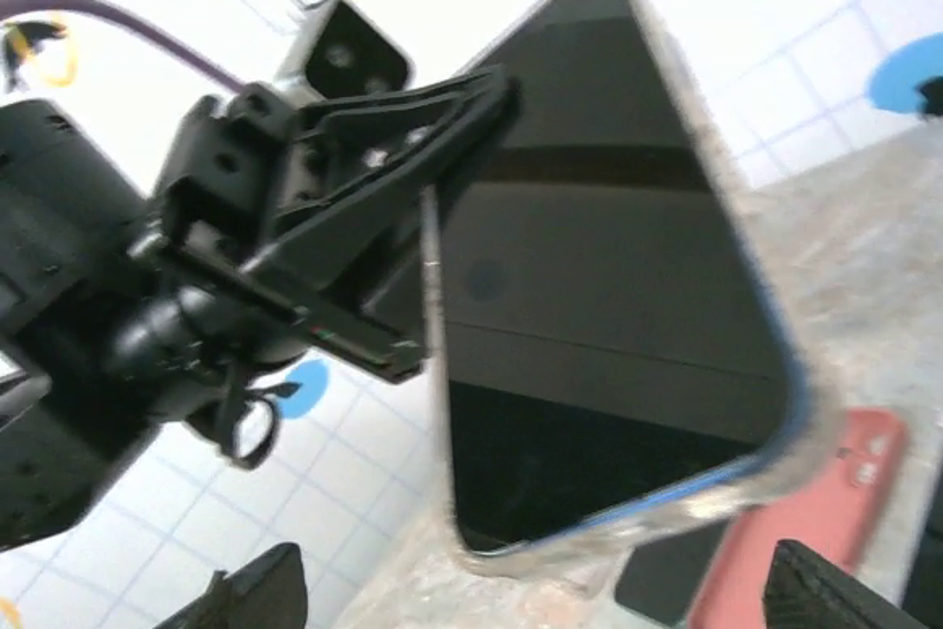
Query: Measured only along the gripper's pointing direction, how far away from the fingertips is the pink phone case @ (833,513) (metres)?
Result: The pink phone case @ (833,513) lies ahead of the gripper tips, along the gripper axis, by 0.184 m.
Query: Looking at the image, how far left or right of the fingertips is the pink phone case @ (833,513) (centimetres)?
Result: The lateral move that lines the hand up with the pink phone case @ (833,513) is 15.3 cm right.
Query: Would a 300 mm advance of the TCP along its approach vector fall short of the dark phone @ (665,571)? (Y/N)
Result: N.
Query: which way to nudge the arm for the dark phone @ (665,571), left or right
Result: From the hand's current position, the dark phone @ (665,571) is to the right.
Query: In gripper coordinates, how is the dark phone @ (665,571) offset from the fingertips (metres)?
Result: The hand-frame displacement from the fingertips to the dark phone @ (665,571) is 0.079 m right, 0.215 m down and 0.212 m forward.
